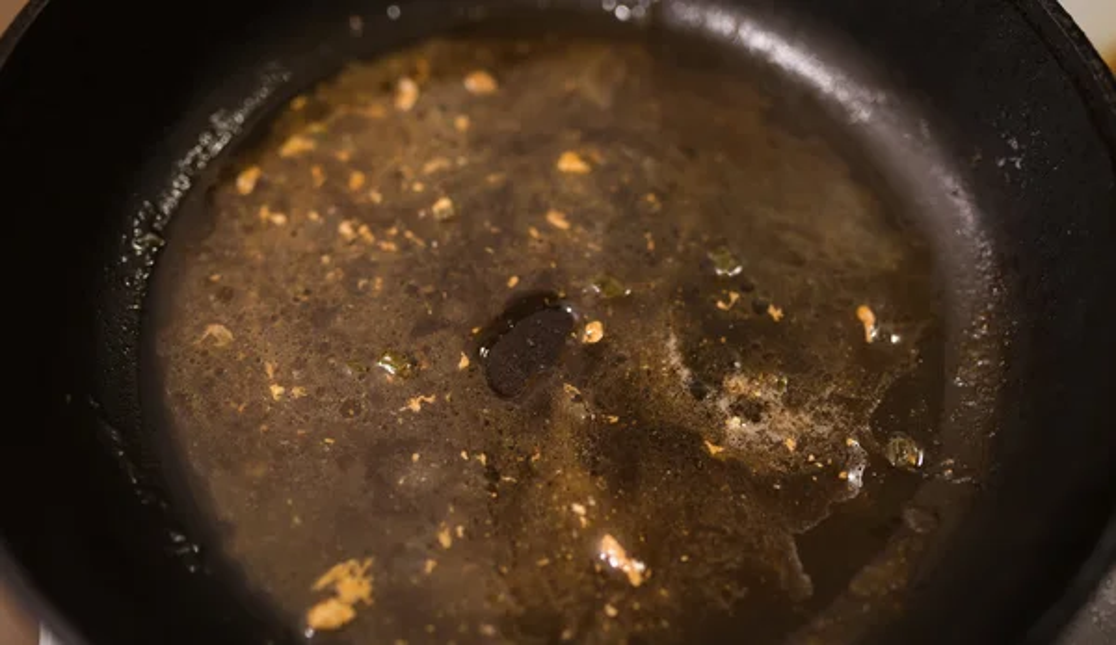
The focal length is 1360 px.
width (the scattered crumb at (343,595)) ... 13 mm
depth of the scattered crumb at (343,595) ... 315 mm
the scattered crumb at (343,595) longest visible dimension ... 20 mm
